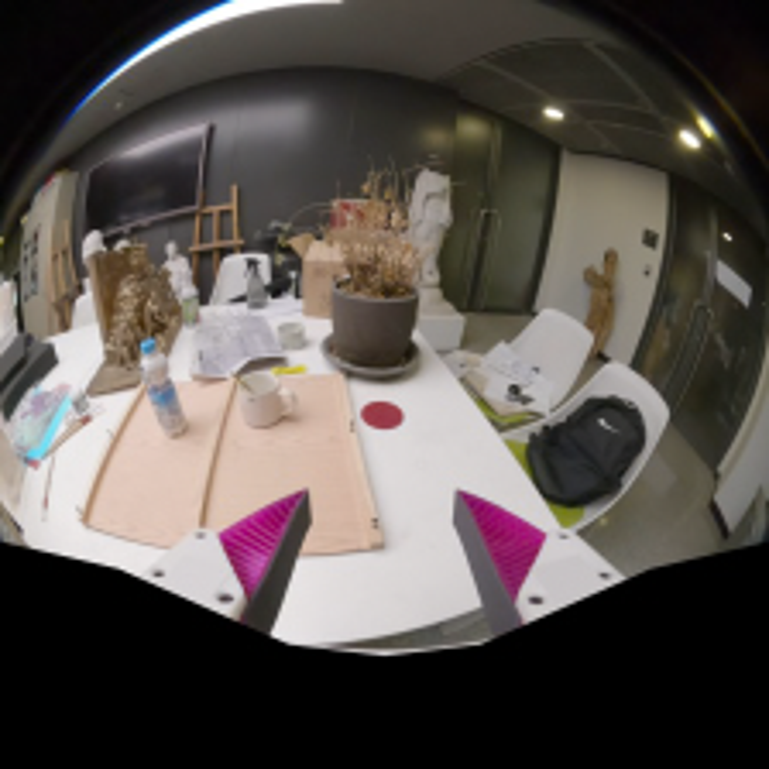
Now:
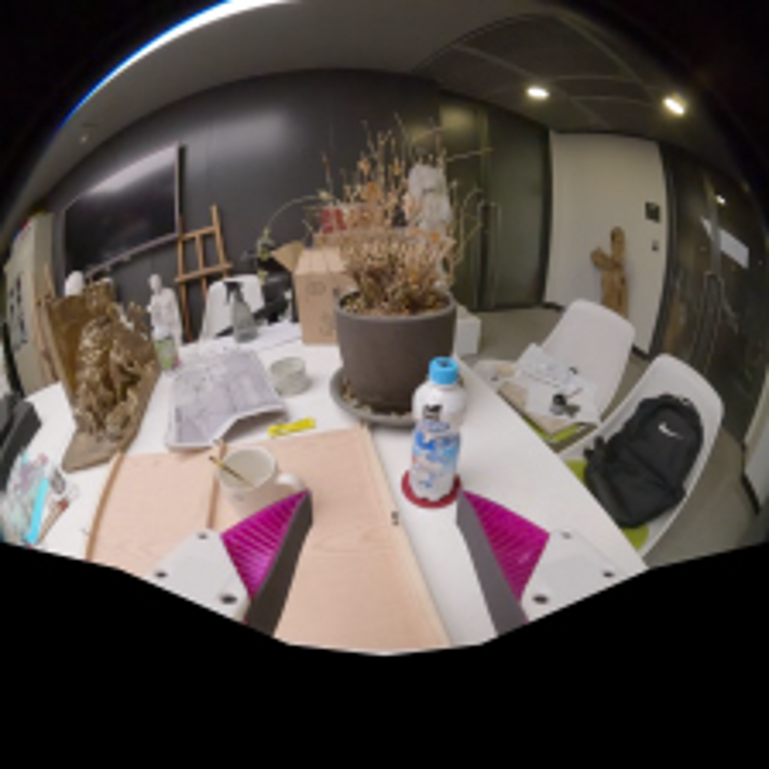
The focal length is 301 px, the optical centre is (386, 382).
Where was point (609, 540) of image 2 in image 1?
[513, 478]
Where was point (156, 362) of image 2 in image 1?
[179, 316]
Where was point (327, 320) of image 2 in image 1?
[325, 299]
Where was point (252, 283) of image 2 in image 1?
[266, 261]
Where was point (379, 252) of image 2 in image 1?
[368, 252]
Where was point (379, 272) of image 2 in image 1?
[365, 267]
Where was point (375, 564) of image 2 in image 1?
[335, 455]
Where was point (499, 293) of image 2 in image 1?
[490, 297]
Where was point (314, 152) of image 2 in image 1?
[333, 146]
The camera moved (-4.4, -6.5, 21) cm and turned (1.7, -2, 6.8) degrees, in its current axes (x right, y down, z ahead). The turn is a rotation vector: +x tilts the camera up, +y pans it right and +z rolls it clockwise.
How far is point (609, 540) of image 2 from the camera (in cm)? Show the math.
Same point in image 1: (513, 478)
Lens distortion: too large to triangulate
Depth by eye ≈ 29.4 cm
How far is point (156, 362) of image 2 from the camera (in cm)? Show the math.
Same point in image 1: (179, 316)
Lens distortion: too large to triangulate
Depth by eye ≈ 73.2 cm
